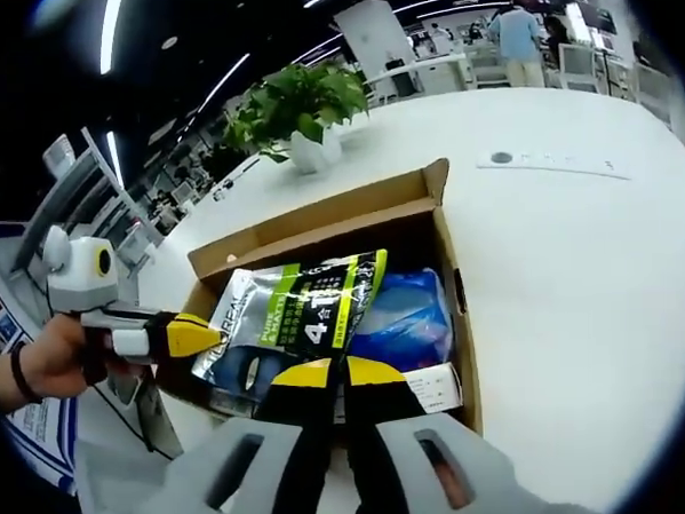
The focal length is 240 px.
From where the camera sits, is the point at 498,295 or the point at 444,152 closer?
the point at 498,295

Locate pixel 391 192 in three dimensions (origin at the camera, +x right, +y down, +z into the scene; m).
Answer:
(0.067, -0.087, 0.317)

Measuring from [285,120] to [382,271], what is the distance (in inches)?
18.14

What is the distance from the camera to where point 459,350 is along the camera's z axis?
0.119 metres

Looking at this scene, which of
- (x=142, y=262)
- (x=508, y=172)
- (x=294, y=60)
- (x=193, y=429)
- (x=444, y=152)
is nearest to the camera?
(x=193, y=429)

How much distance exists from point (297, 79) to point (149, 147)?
6212 millimetres

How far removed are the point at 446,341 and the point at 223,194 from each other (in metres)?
1.100

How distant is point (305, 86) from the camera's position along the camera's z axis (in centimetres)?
42.8

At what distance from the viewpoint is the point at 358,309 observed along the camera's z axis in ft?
0.490

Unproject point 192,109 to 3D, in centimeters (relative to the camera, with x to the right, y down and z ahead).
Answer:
(-364.4, -360.6, 422.7)

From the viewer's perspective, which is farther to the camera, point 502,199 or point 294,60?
point 294,60

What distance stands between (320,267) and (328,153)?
48.6 centimetres

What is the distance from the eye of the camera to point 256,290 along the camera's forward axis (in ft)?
0.647

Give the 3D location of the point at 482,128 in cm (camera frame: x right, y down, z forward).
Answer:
(29.8, -27.0, 39.7)

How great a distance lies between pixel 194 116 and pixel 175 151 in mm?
1009

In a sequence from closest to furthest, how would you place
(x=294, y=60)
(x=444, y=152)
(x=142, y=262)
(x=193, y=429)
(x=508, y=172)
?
1. (x=193, y=429)
2. (x=508, y=172)
3. (x=444, y=152)
4. (x=142, y=262)
5. (x=294, y=60)

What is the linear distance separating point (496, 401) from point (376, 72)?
225.70 inches

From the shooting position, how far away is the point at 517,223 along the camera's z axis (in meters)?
0.220

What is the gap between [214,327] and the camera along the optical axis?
7.37 inches

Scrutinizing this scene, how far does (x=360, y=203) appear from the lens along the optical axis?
33.6cm

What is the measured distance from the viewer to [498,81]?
5.443ft

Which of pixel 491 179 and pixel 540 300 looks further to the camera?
pixel 491 179

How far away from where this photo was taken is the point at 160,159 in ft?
13.866
